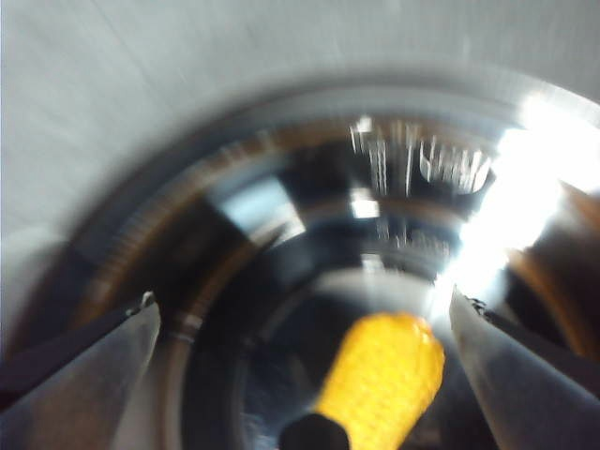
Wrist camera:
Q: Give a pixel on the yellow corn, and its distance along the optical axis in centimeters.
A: x=385, y=380, 16.2 cm
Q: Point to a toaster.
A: This photo doesn't show any toaster.
